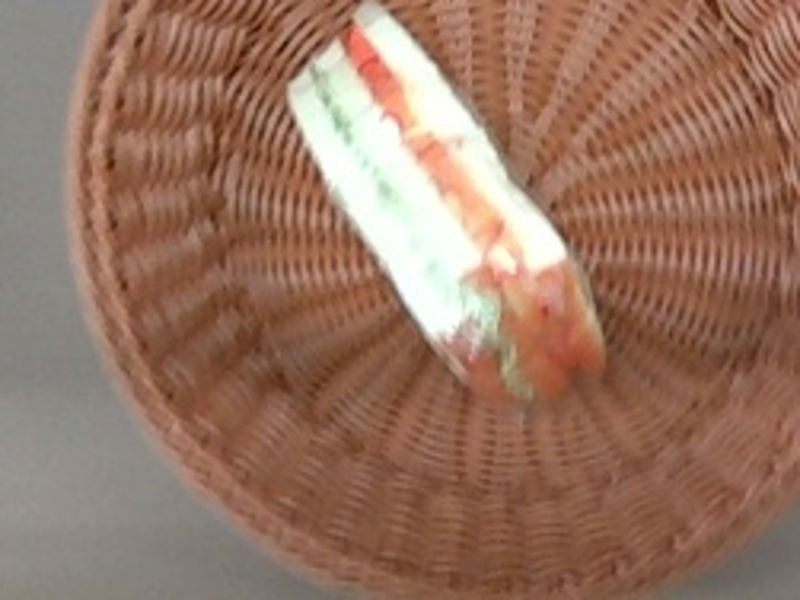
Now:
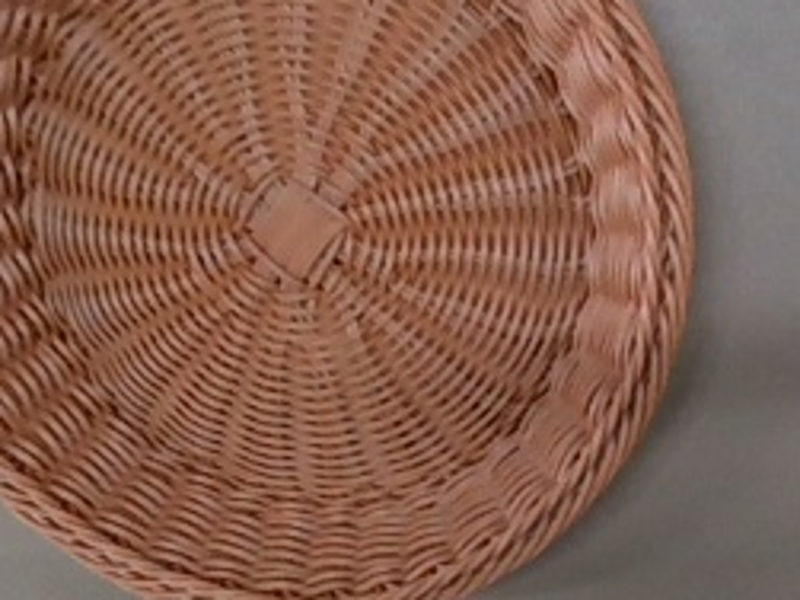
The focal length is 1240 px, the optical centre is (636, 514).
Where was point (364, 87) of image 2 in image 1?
[587, 90]
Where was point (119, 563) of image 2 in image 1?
[298, 539]
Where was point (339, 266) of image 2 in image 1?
hidden
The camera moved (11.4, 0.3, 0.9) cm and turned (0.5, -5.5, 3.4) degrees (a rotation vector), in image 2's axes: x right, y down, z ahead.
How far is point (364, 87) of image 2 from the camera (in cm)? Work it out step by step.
Same point in image 1: (587, 90)
Lens distortion: small
Without the rotation = (587, 90) rotated by (-0.5, 5.5, -3.4) degrees = (681, 102)
Shift in x = 681 - 364 = 317 px
Pixels from centre = 681 - 636 = 45 px
Depth = (focal length × move right - pixels from centre × move ahead) / shift = (1240 × 11.4 - 45 × 0.9) / 317 = (14136 - 40.5) / 317 = 14095.5 / 317 = 44.5 cm
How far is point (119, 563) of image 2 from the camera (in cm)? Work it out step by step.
Same point in image 1: (298, 539)
Lens distortion: small
Without the rotation = (298, 539) rotated by (-0.5, 5.5, -3.4) degrees = (425, 565)
Shift in x = 425 - 119 = 306 px
Pixels from centre = 425 - 636 = -211 px
Depth = (focal length × move right - pixels from centre × move ahead) / shift = (1240 × 11.4 - (-211) × 0.9) / 306 = (14136 - (-189.9)) / 306 = 14325.9 / 306 = 46.8 cm
